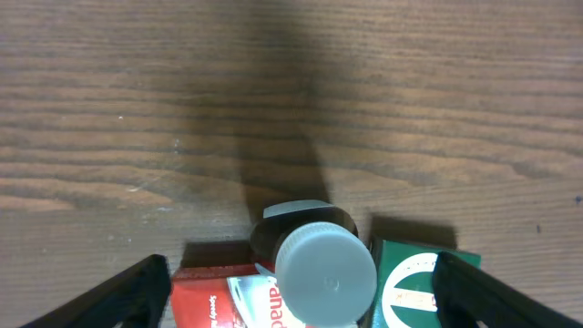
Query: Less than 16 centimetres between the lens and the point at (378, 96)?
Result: No
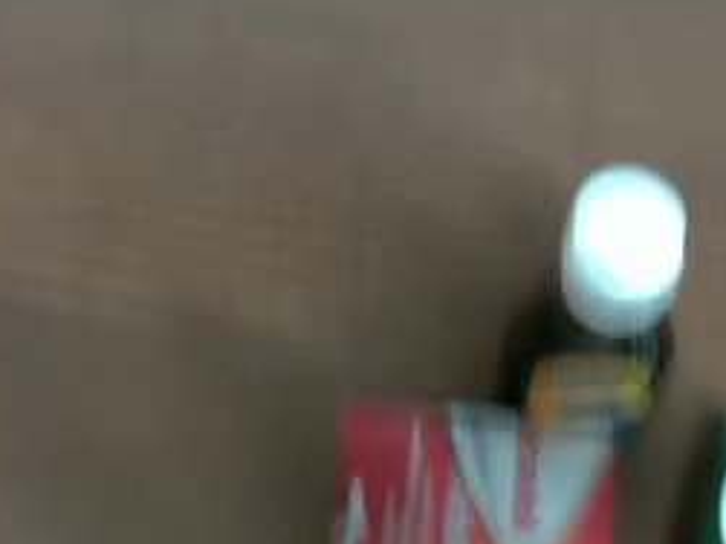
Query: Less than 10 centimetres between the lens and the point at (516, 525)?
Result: No
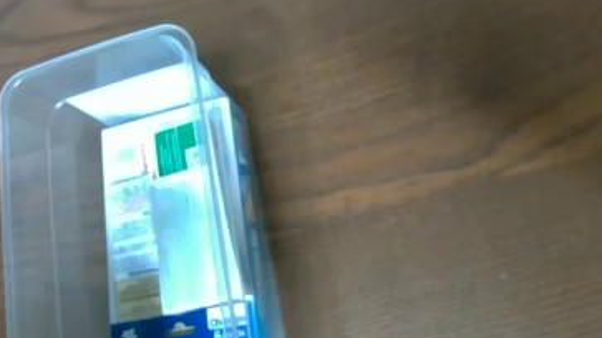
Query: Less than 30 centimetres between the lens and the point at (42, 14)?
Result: No
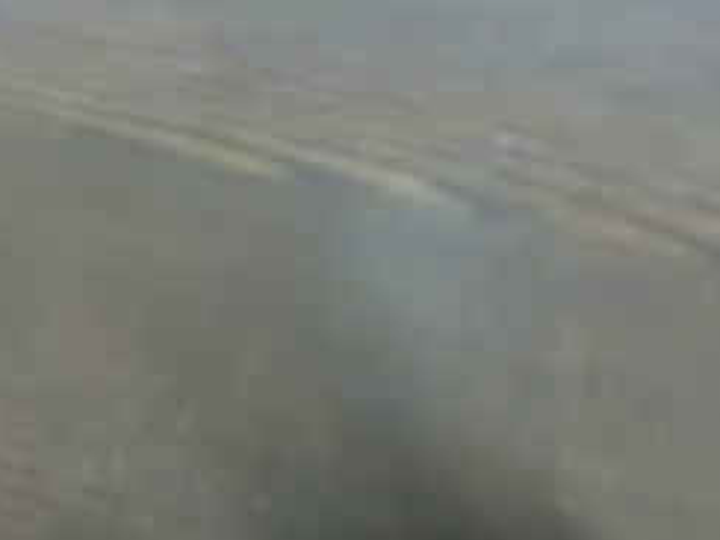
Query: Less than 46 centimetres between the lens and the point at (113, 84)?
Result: Yes
